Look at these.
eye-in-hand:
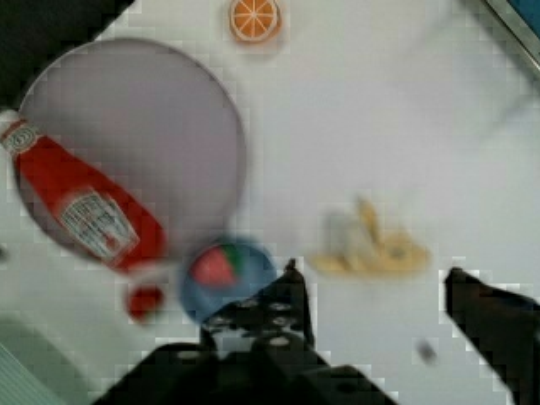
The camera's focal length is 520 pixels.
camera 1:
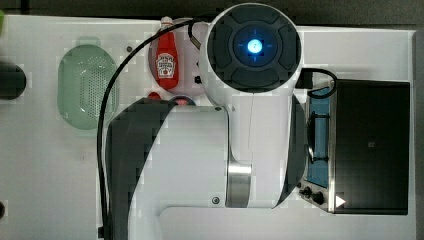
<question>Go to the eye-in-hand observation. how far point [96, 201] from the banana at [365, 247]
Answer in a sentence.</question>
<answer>It comes to 28.6 cm.</answer>
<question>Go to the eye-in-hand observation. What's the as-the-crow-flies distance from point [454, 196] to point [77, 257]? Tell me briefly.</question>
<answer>Looks like 42.2 cm.</answer>
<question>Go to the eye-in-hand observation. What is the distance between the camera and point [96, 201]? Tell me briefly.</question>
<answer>52.2 cm, roughly.</answer>
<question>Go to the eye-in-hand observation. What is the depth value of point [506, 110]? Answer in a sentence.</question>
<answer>Point [506, 110] sits about 55.8 cm away.</answer>
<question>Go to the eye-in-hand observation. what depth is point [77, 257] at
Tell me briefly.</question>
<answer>About 58.3 cm.</answer>
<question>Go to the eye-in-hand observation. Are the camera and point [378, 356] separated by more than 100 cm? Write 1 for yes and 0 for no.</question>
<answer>0</answer>
